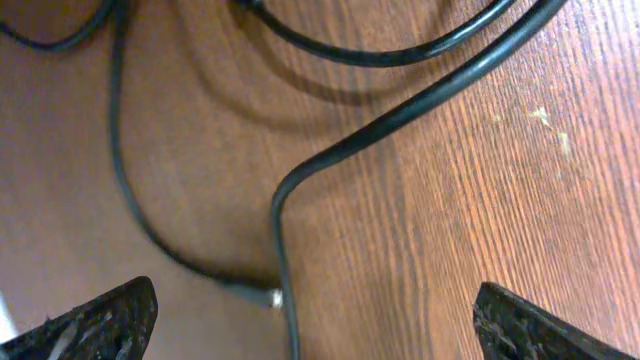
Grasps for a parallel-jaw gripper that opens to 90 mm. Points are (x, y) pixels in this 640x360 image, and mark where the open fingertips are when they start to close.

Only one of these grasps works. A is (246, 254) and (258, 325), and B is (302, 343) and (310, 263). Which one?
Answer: A

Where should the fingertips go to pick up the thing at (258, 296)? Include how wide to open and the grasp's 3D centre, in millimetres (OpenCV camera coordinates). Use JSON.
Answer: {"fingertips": [[253, 260], [261, 321]], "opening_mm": 42, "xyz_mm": [-39, 73, 210]}

